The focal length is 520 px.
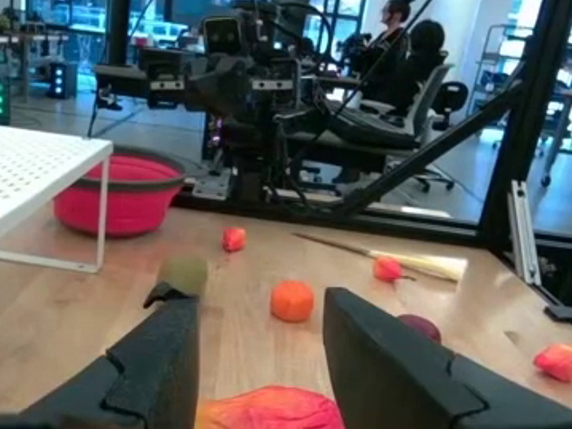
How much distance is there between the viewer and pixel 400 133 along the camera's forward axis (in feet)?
3.71

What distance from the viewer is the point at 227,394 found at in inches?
14.66

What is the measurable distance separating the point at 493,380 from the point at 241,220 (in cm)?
67.9

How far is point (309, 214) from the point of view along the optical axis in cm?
77.4

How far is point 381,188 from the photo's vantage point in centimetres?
77.3

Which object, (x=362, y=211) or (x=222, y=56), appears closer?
(x=222, y=56)

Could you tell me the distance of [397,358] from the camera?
76mm

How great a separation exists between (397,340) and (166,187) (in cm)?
53.5

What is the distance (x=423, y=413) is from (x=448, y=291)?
1.940ft

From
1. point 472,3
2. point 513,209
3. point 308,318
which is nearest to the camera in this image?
point 308,318

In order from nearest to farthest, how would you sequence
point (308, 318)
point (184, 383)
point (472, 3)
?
point (184, 383), point (308, 318), point (472, 3)

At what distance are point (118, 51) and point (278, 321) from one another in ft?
3.16

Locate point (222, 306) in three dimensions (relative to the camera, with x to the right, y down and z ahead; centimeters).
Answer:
(-6.3, 8.9, 49.3)

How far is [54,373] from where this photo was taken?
353 millimetres

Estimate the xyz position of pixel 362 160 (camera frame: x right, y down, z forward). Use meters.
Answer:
(0.161, -0.118, 1.162)

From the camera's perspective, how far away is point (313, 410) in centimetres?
29.4

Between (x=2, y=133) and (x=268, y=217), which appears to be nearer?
(x=2, y=133)

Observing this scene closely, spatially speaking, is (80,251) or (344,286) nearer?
(80,251)

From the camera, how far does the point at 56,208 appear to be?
570 mm

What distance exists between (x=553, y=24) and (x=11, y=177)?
68.4 centimetres

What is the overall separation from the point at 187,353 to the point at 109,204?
0.51 metres

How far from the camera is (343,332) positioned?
9.5 cm

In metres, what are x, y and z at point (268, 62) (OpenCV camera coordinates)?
(-0.023, -0.179, 0.615)
